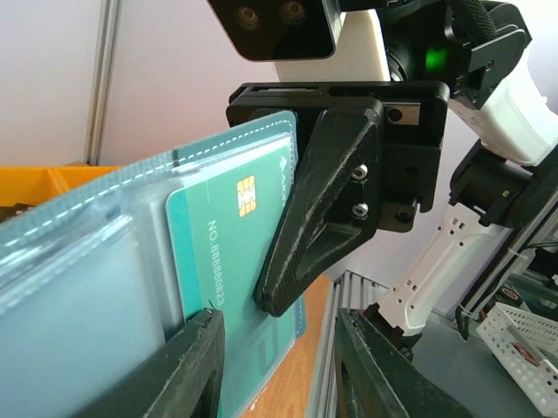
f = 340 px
What is the distance between the camera and the teal credit card at pixel <222, 252>? -> 0.097 meters.
Which one is more in the foreground, the card holder at pixel <96, 235> or the spot at <435, 140>? -> The card holder at pixel <96, 235>.
Distance from camera: which is greater, the spot at <38, 179> or the spot at <386, 182>? -> The spot at <38, 179>.
Compare the depth of the spot at <60, 115> and the spot at <266, 182>. Which is farther? -> The spot at <60, 115>.
Which is the closer of the two, the spot at <545, 23> or the spot at <391, 175>? -> The spot at <391, 175>.
Find the real distance, not the image one, between the card holder at pixel <96, 235> and the teal credit card at pixel <222, 252>. -> 0.038 meters.
